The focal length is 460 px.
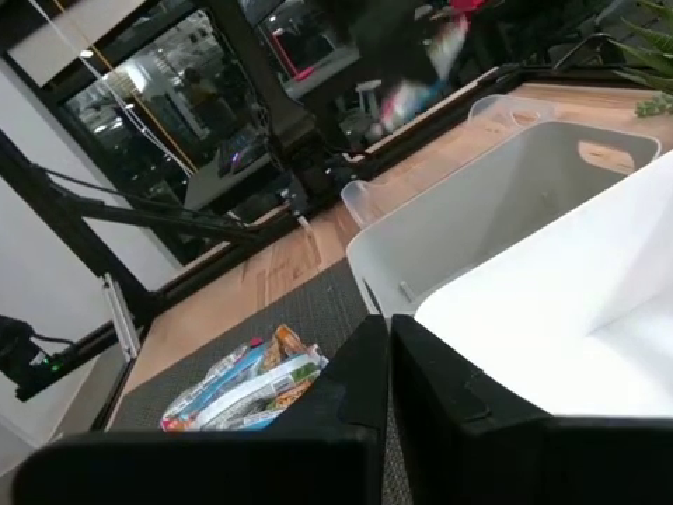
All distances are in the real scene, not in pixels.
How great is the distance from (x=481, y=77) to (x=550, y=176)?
47.8cm

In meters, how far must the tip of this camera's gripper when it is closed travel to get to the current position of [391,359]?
0.02

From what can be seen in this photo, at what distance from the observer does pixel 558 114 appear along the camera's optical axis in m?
0.56

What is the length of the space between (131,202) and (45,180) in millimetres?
136

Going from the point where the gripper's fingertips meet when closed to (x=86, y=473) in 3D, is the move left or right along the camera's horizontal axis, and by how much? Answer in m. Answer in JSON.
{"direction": "left", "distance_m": 0.031}

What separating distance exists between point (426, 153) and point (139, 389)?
52.1 centimetres

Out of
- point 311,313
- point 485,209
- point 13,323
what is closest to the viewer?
point 485,209

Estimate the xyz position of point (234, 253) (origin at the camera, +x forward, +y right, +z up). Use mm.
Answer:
(768, -170, -1)

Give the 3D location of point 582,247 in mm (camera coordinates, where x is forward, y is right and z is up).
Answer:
(255, 137, 3)

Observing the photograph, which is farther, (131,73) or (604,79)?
(131,73)

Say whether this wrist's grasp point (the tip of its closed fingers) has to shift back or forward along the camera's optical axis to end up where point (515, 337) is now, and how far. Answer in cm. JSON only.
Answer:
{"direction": "forward", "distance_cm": 15.9}

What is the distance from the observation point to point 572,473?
36mm

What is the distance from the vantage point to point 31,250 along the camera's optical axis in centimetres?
248.8

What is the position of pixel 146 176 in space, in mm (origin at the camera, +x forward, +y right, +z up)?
(2976, -1232, 495)

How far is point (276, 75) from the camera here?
642 millimetres

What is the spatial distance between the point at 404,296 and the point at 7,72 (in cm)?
301.8

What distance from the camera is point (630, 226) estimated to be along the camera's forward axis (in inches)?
10.05

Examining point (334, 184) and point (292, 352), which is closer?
point (292, 352)

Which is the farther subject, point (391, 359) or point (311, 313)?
point (311, 313)

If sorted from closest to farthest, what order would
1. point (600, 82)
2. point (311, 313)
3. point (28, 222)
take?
point (311, 313) < point (600, 82) < point (28, 222)

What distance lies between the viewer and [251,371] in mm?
405

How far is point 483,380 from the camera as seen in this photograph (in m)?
0.07

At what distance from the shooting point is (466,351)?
10.39 inches

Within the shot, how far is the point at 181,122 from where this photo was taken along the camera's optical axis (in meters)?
2.93

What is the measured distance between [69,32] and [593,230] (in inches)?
122.73

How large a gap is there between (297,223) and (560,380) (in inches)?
21.55

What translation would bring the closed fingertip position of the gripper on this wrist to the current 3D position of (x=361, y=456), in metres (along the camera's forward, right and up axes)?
(-0.074, -0.009, 0.003)
